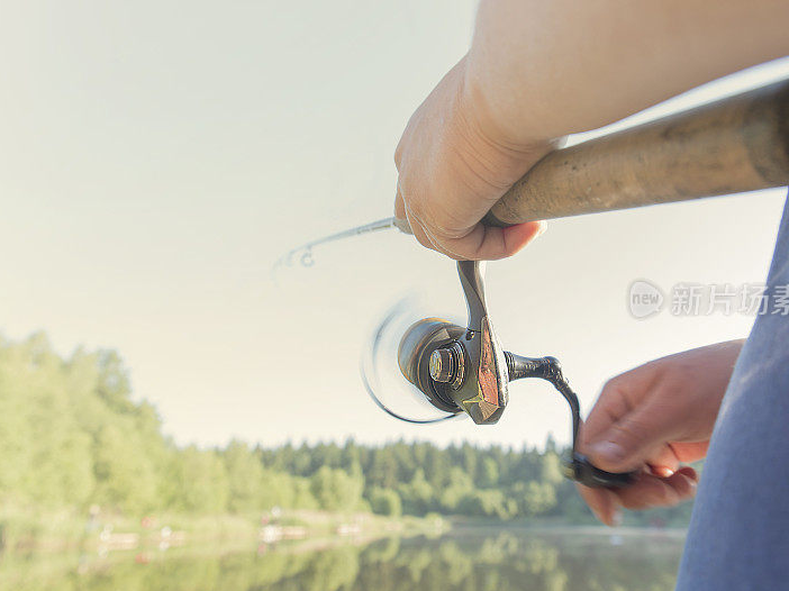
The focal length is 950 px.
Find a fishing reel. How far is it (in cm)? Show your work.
Location: (474, 371)
Endpoints: (387, 319), (632, 474)
Size in pixels = √((632 − 387)² + (474 − 319)²) = 290 px
Real size ≈ 15.0 cm
Distance = focal length × real size ÷ size in pixels = 950 × 15.0 ÷ 290 = 49.1 cm
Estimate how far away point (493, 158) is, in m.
0.365
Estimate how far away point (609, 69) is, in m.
0.293
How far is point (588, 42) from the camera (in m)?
0.291
